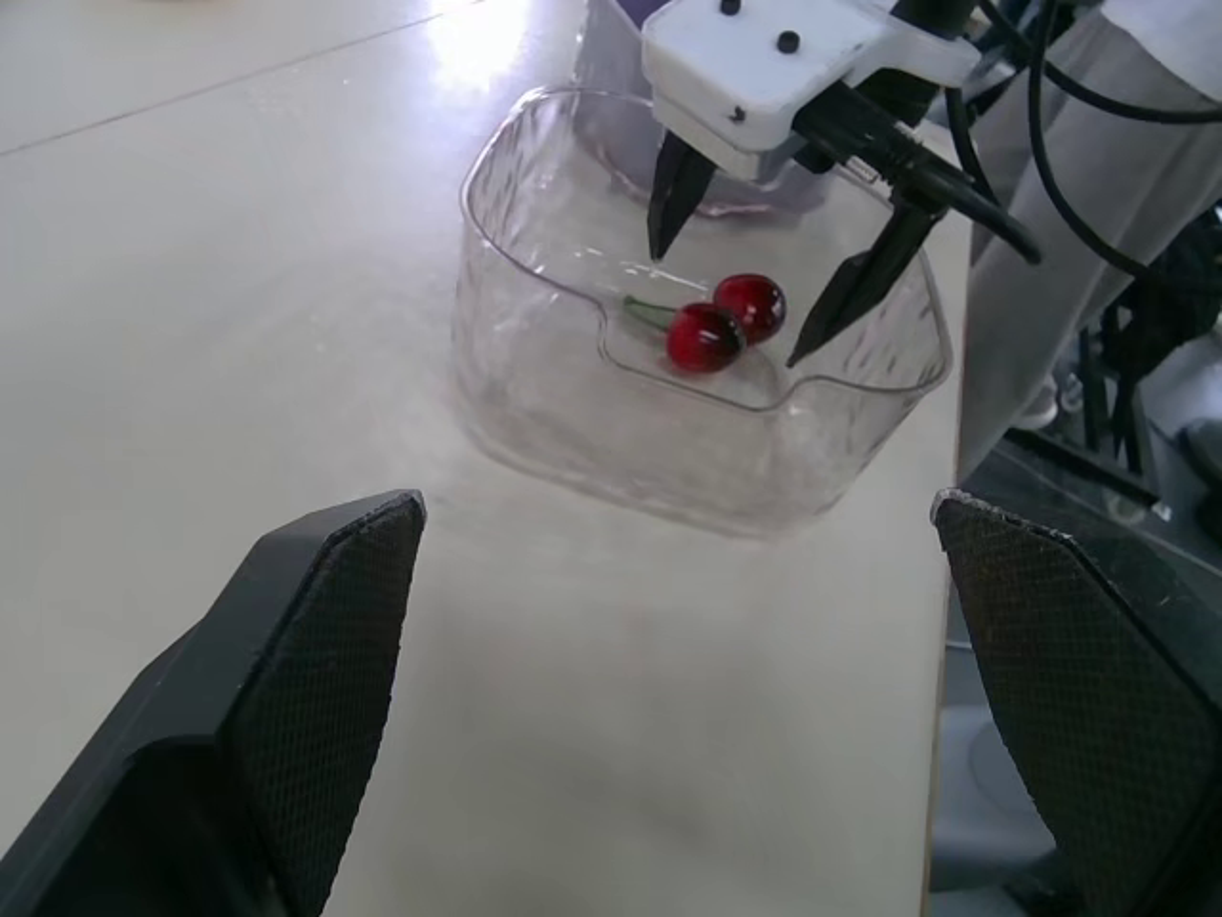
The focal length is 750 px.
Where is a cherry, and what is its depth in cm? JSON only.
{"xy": [753, 297], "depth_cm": 30.7}
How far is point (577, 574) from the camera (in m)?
0.23
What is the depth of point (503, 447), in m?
0.25
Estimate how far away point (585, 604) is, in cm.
21.9
